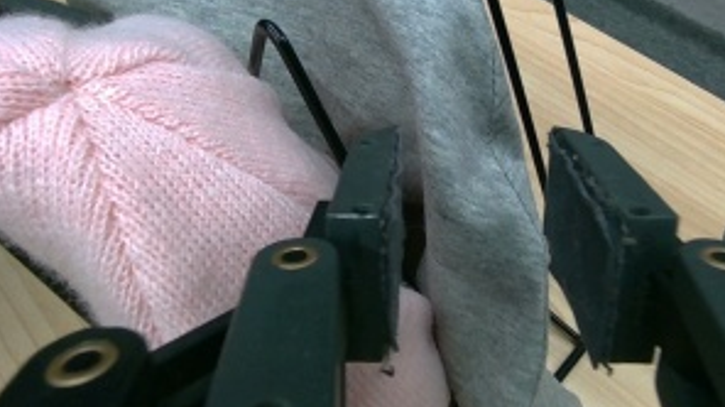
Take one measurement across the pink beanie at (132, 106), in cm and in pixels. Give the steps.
Physical span ≈ 5.6 cm
Endpoints: (10, 242), (199, 33)
Span in pixels = √((199 - 10)² + (242 - 33)²) = 282 px
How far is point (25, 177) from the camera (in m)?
0.08
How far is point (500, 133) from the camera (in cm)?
12.8
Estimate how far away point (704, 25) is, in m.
1.24
